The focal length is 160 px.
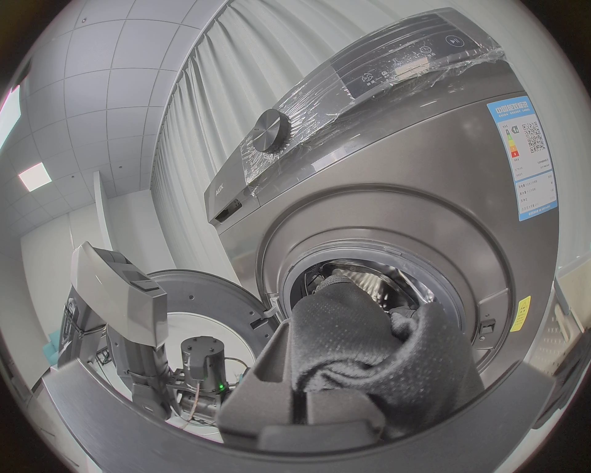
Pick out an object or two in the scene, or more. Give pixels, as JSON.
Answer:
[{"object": "cloth", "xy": [363, 351]}]

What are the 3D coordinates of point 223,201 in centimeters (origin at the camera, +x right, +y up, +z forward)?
(-15.3, 7.2, 31.4)

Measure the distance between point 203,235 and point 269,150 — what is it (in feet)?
5.84

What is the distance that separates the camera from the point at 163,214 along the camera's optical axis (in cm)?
292.4

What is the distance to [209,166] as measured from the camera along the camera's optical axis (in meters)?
1.18

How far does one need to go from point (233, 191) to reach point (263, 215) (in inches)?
3.20

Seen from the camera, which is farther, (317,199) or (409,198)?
(317,199)

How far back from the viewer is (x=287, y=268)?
0.28 meters

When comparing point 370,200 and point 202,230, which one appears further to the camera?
point 202,230

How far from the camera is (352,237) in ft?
0.64

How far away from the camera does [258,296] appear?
36.8 centimetres

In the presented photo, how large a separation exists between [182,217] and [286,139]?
7.907 ft

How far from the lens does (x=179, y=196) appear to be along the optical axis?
1867mm

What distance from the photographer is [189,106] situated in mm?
1181

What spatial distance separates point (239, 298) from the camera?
1.024 feet

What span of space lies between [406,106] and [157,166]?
405.0 centimetres

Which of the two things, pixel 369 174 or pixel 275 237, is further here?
pixel 275 237

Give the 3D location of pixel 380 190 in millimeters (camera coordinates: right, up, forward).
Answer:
(88, 48, 151)
